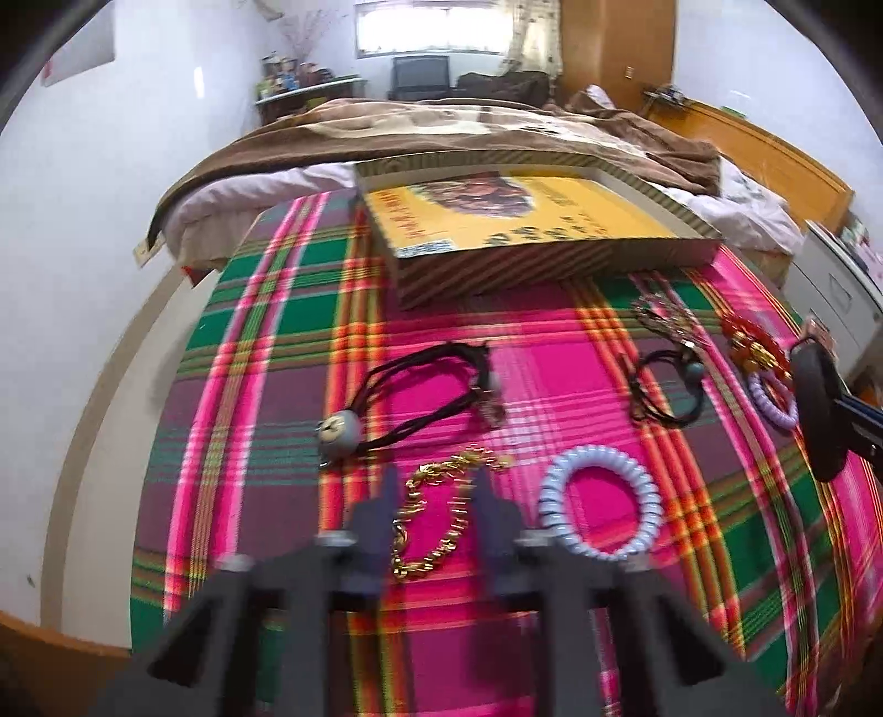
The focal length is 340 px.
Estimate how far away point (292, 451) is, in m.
0.137
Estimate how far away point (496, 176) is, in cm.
34.1
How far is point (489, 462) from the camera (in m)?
0.135
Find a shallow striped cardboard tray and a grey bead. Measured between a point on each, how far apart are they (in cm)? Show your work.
Shallow striped cardboard tray: pixel (461, 222), depth ≈ 25.7 cm
Grey bead: pixel (338, 434), depth ≈ 12.9 cm
Gap in the image plane ≈ 16.5 cm
Depth gap = 25.7 - 12.9 = 12.8 cm
Straight-line distance = sqrt(gap in the image plane^2 + depth gap^2) = sqrt(16.5^2 + 12.8^2) = 20.9 cm
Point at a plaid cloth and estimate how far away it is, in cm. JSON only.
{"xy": [237, 469], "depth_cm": 13.1}
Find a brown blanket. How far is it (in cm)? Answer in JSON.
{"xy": [345, 130], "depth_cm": 68.4}
